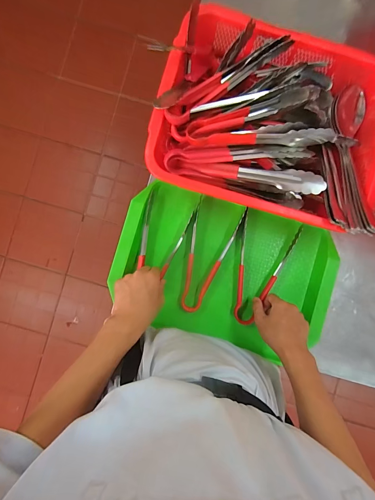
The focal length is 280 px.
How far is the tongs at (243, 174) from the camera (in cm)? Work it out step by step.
Endpoints: (164, 159), (326, 187)
Real size ≈ 27.1 cm
Size in pixels = √((326 − 164)² + (187 − 159)²) = 164 px
Distance from the camera = focal length × real size / size in pixels = 280 × 27.1 / 164 = 46.3 cm
